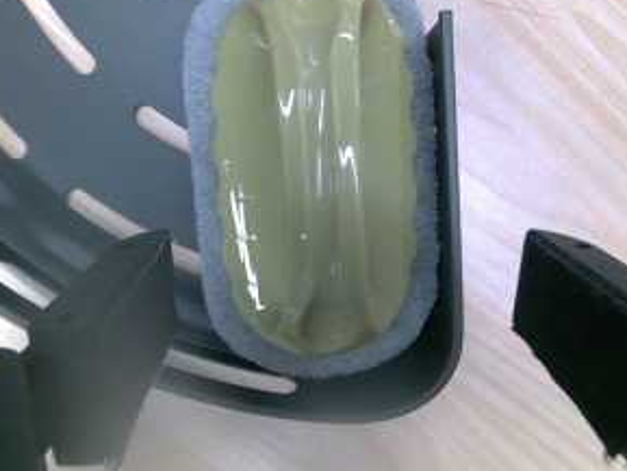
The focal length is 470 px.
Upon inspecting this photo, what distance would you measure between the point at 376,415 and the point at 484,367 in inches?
2.60

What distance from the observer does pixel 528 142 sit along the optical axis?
17.8 centimetres

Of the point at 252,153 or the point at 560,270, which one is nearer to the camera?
the point at 560,270

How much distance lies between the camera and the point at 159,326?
0.290 feet

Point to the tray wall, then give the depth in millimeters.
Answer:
(443, 185), 146 millimeters

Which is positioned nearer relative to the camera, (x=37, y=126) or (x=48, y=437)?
(x=48, y=437)

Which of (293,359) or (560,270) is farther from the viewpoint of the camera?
(293,359)

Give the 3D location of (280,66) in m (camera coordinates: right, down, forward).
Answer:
(-0.009, -0.048, 0.131)

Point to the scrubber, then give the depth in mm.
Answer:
(315,163), 134 mm

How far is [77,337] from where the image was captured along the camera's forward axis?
6.3 cm

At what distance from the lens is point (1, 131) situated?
0.17 metres

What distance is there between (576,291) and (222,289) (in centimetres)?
10.6

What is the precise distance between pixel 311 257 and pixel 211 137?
0.05 meters

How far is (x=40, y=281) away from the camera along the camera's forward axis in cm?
16.7

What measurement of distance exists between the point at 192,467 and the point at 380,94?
161 millimetres

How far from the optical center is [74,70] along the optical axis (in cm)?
16.7

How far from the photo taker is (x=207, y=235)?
6.03 inches

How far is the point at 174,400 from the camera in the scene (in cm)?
18.7

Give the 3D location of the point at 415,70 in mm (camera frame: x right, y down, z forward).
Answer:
(32, -51, 147)
